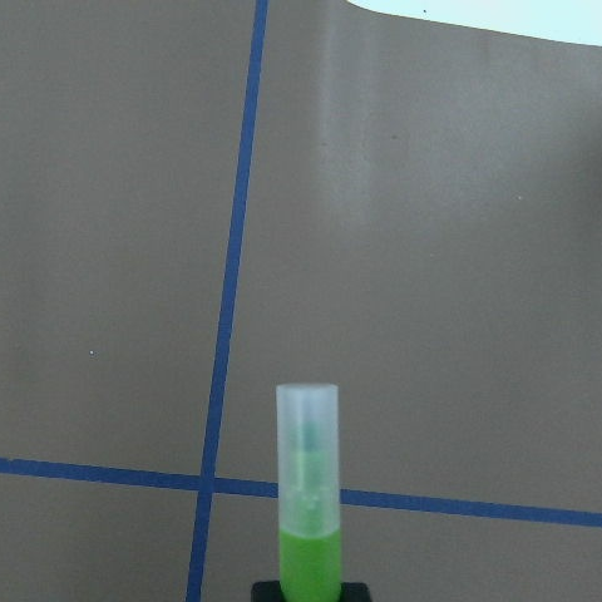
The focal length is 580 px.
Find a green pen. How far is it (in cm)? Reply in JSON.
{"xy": [310, 536], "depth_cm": 15.2}
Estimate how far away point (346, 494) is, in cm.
41.3
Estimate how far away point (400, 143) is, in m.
0.478
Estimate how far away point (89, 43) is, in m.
0.469
